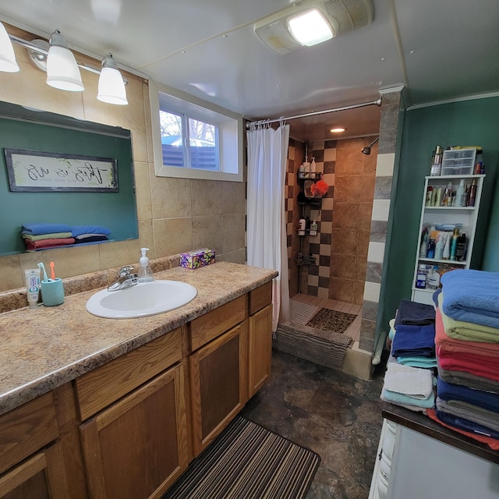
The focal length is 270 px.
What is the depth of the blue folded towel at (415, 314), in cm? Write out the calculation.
Edge pixels: (396, 313), (435, 313)
Actual size ≈ 15.2 cm
Size in the image = 435 - 396 = 39 px
Distance from the camera = focal length · actual size / size in the image = 270 · 15.2 / 39 = 105.2 cm
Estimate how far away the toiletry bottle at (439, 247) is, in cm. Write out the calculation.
Edge pixels: (442, 233), (437, 259)
Actual size ≈ 19.7 cm
Size in the image = √((442 - 437)² + (259 - 233)²) = 26 px
Distance from the camera = focal length · actual size / size in the image = 270 · 19.7 / 26 = 204.6 cm
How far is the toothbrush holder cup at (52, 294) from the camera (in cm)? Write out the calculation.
Edge pixels: (50, 278), (50, 306)
Actual size ≈ 12.0 cm
Size in the image = 306 - 278 = 28 px
Distance from the camera = focal length · actual size / size in the image = 270 · 12.0 / 28 = 115.7 cm
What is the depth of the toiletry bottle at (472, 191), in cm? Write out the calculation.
Edge pixels: (473, 179), (470, 206)
Actual size ≈ 18.8 cm
Size in the image = √((473 - 470)² + (206 - 179)²) = 27 px
Distance from the camera = focal length · actual size / size in the image = 270 · 18.8 / 27 = 188.0 cm
